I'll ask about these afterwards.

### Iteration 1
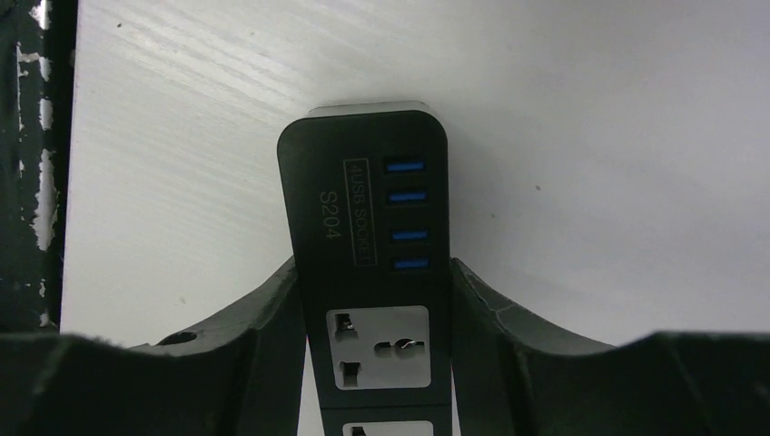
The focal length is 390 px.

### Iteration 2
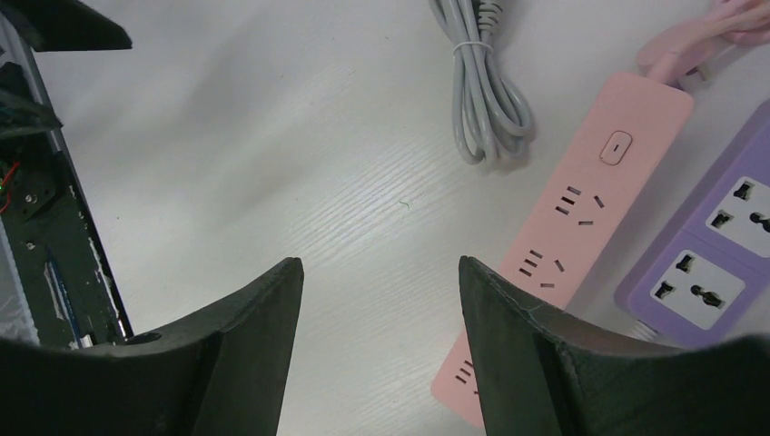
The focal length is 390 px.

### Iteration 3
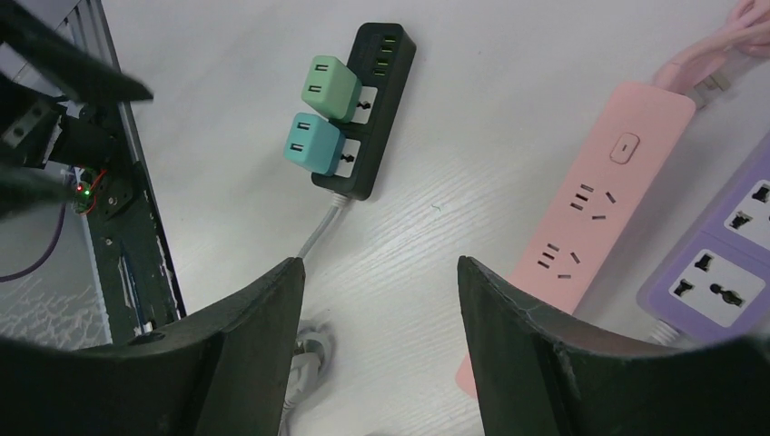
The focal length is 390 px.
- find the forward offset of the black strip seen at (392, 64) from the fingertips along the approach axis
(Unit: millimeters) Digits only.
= 239
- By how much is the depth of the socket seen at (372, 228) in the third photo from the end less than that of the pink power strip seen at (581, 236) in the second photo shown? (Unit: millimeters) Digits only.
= 104
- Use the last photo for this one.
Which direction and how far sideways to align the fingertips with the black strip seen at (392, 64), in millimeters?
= right: 10
